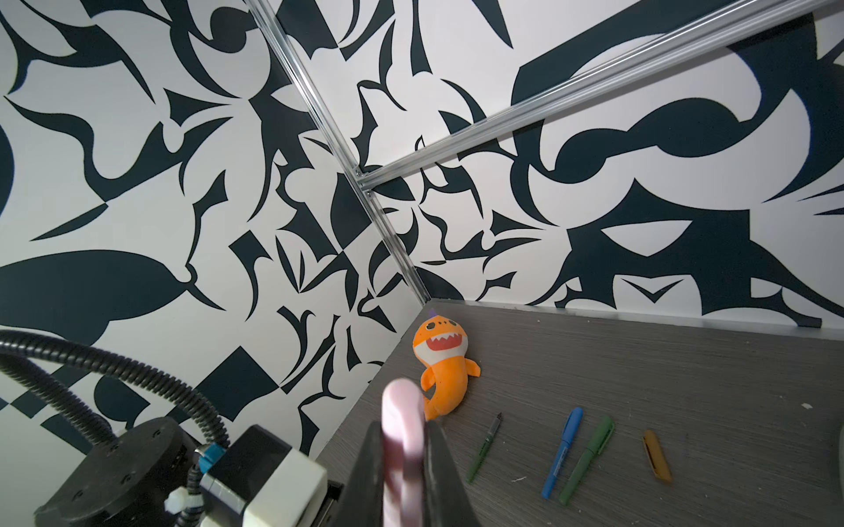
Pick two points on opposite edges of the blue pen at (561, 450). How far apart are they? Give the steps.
Physical span ≈ 13.8 cm
Edges: (543, 497), (579, 407)
Apparent span = √((579 − 543)² + (497 − 407)²) = 97 px
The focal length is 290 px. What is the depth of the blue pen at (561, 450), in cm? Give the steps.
Distance = focal length × physical span / apparent span = 290 × 13.8 / 97 = 41.3 cm
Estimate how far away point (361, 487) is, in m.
0.066
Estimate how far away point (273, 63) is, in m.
0.705
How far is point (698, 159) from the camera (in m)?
0.401
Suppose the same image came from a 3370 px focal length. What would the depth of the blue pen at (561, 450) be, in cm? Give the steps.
Distance = focal length × physical span / apparent span = 3370 × 13.8 / 97 = 479.4 cm
